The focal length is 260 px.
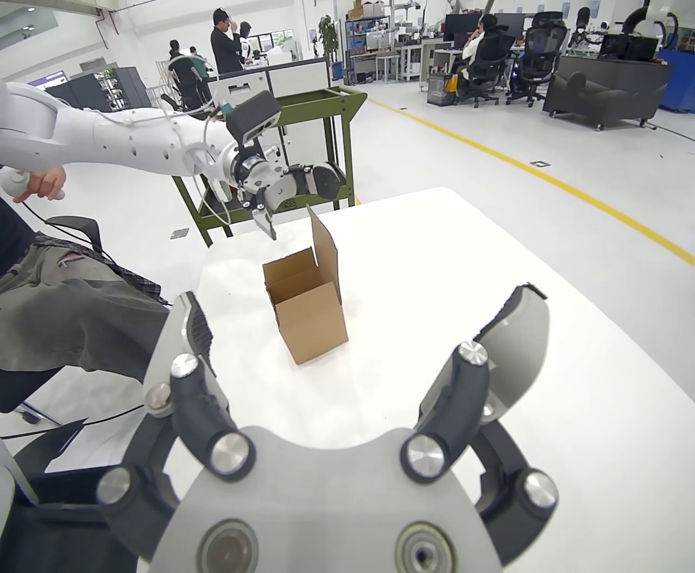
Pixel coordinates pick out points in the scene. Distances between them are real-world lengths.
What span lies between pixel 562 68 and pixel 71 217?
434.6 cm

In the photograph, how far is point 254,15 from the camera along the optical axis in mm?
4336

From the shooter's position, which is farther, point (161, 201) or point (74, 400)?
point (161, 201)

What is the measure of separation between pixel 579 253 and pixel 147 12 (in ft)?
21.912

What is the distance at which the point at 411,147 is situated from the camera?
8.341 feet

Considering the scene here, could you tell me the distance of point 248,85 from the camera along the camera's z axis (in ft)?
4.786

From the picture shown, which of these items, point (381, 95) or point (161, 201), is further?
point (381, 95)

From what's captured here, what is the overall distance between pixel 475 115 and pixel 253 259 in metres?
3.766

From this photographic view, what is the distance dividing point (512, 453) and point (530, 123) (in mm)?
3835

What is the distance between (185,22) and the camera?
13.471 ft

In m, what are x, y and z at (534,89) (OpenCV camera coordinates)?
(2.778, -2.619, 3.290)

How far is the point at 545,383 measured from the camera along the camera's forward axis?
0.928 ft

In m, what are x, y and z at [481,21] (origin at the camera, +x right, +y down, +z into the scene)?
(1.777, -3.084, 2.808)

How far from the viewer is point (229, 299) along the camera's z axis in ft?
1.530

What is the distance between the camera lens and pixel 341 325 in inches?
13.23

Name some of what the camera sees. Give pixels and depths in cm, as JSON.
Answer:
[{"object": "green cart", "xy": [305, 109], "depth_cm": 86.2}, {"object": "carton", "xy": [311, 320], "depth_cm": 30.8}]

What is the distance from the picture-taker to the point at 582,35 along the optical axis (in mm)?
2631

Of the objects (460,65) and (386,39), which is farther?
(386,39)
